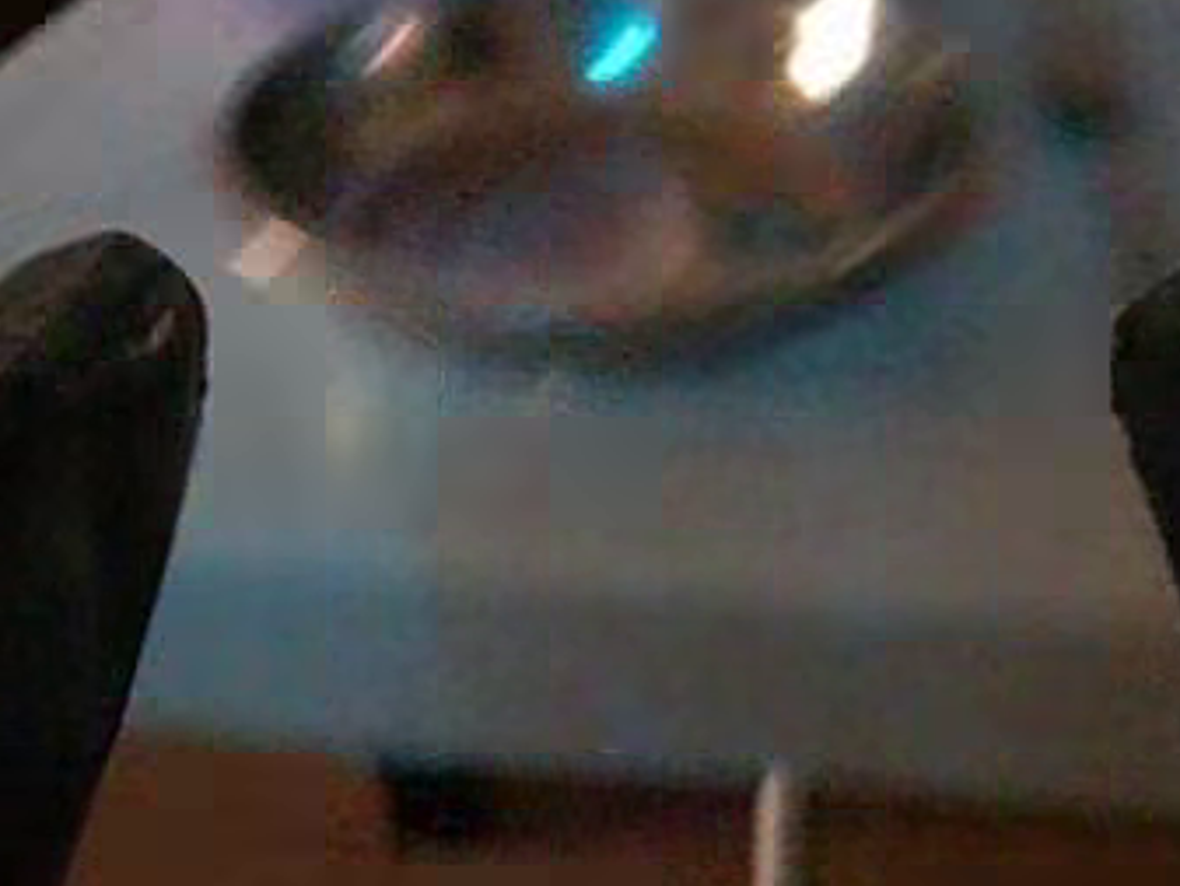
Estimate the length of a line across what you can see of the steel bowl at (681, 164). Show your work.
Physical size ~ 12.1 cm
Edge pixels: (225, 164), (982, 164)
Size in pixels = 982 - 225 = 757 px
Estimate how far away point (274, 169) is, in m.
0.25
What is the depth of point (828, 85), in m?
0.26
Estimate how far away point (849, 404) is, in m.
0.20
